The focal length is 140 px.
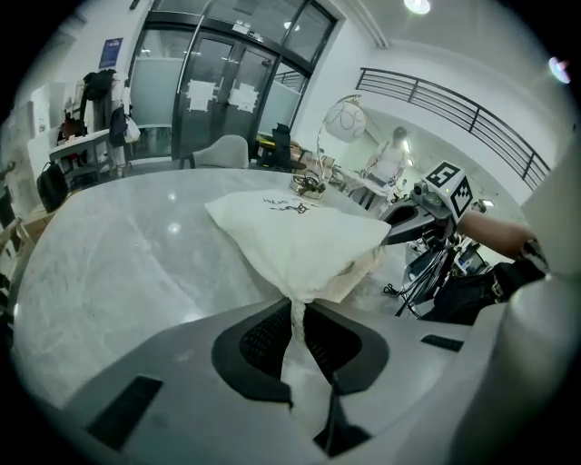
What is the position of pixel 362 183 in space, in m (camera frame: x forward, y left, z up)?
(1.508, -0.826, 0.584)

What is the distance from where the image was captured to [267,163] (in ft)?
9.684

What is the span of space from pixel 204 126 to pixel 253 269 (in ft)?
10.204

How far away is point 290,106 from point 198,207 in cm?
373.2

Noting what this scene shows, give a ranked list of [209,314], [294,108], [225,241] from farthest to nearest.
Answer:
[294,108]
[225,241]
[209,314]

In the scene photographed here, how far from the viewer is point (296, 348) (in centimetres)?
14.4

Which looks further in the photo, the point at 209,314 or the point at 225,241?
the point at 225,241

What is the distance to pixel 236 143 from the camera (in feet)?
2.996

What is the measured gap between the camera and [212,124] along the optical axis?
198.8 centimetres

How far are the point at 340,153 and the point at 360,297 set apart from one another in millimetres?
4880

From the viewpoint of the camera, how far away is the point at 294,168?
8.033 ft

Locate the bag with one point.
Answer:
(300, 239)

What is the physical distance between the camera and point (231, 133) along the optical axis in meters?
2.320

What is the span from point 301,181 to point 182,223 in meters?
0.451

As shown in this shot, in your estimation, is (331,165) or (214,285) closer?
(214,285)

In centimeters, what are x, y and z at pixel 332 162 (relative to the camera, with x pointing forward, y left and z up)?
(348.4, -106.7, 194.1)

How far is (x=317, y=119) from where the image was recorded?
2.804 m

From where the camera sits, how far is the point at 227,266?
0.651ft
